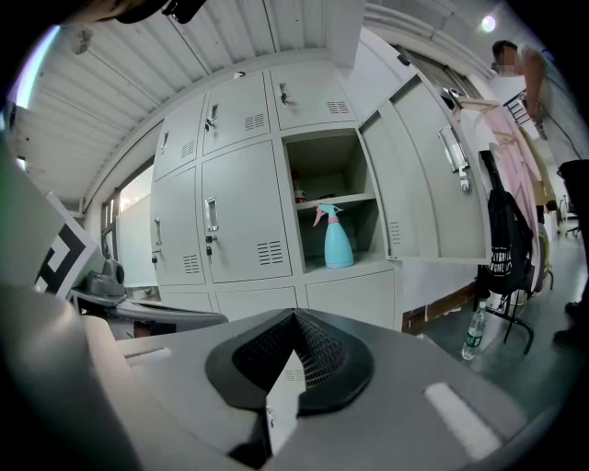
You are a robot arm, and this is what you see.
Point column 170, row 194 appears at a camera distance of 16.2 in.
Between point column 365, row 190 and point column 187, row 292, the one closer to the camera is point column 187, row 292.
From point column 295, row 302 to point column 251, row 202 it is 12.1 in.
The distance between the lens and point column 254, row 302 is 14.8 in.
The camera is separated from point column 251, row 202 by 15.0 in.
